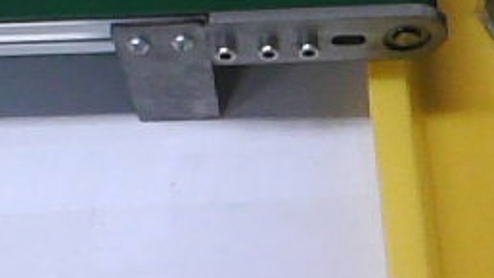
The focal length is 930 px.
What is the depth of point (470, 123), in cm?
36.8
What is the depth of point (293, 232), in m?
0.357
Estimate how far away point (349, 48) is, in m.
0.326
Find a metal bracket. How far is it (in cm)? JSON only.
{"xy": [171, 60], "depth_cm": 33.8}
